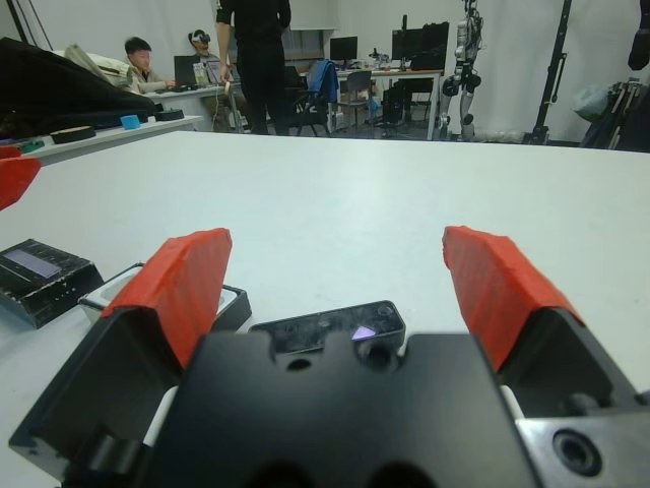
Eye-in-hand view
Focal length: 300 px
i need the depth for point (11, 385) Approximately 17.0 cm
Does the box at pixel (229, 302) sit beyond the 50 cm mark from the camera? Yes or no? No
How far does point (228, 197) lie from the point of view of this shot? Approximately 40.5 cm
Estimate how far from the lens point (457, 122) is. Approximately 271.9 cm
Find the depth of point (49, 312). Approximately 21.5 cm
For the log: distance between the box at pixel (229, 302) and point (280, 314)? Approximately 3.6 cm
